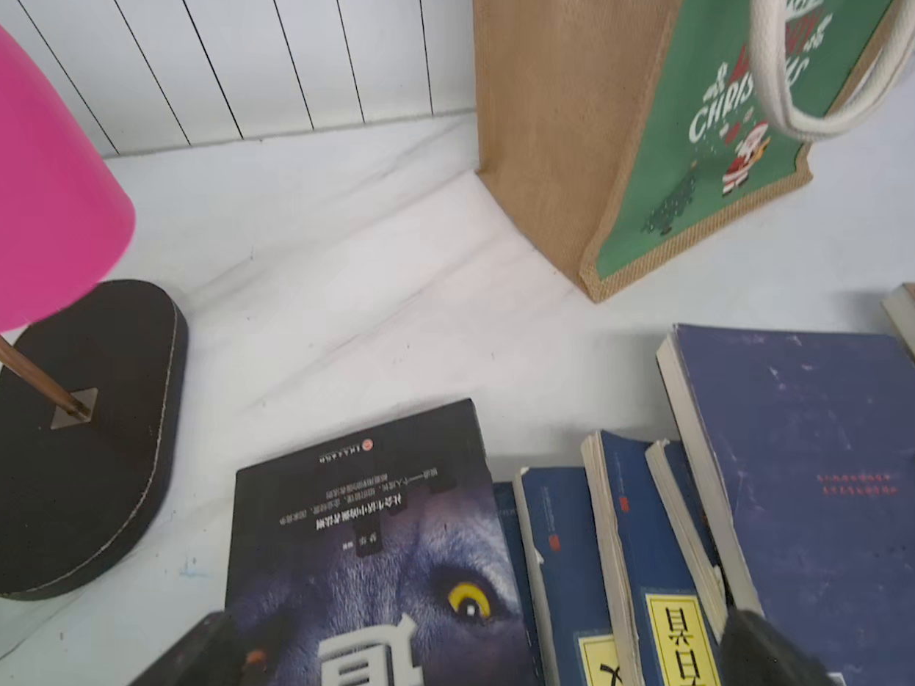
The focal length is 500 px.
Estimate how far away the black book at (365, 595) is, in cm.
24.8
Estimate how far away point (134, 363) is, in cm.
33.8
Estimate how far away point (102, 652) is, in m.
0.263
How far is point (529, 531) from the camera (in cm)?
24.5
